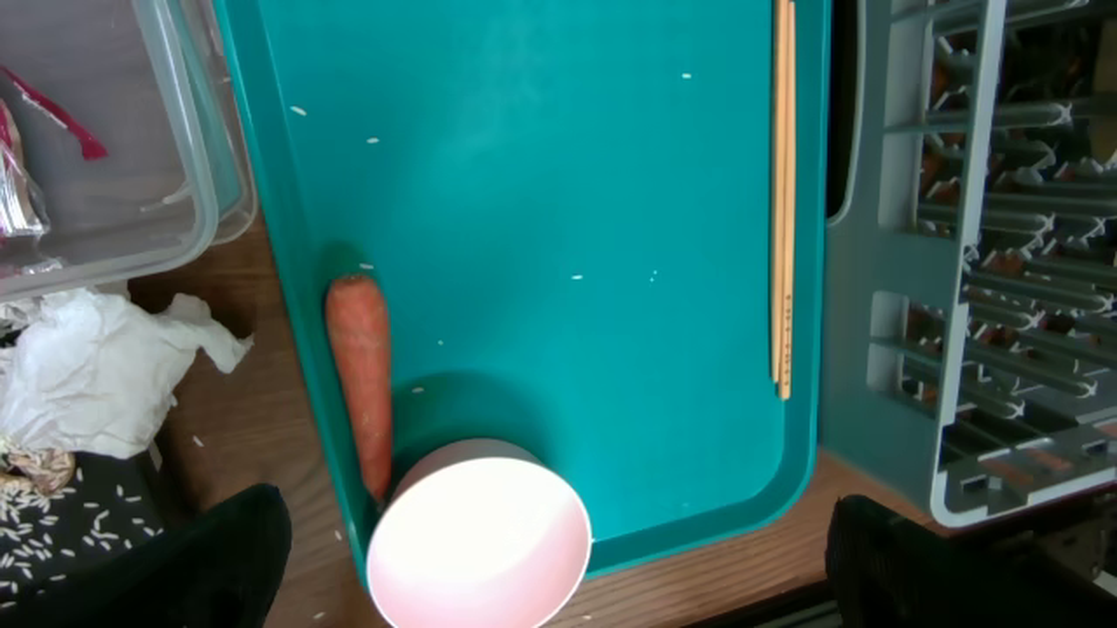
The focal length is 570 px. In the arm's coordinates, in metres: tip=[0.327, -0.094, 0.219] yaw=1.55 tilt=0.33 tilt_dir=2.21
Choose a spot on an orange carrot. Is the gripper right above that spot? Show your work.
Orange carrot: at (355, 299)
Where the gripper would land: (449, 274)
Offset right in the image ≈ -0.046 m
Offset up in the image ≈ -0.005 m
Image right, in the arm's axes = (cos(yaw), sin(yaw)) = (cos(1.55), sin(1.55)) = (0.021, 1.000)
Image up, in the arm's axes = (-sin(yaw), cos(yaw)) = (-1.000, 0.021)
Move = offset right × image right + offset up × image up = -0.046 × (0.021, 1.000) + (-0.005) × (-1.000, 0.021) = (0.004, -0.046) m
Goal = tip + move = (0.327, -0.094) + (0.004, -0.046) = (0.331, -0.140) m
Length of the move = √(0.004² + (-0.046)²) = 0.046 m
Lined up (within 0.02 m)? 0.046 ≥ 0.02, so no
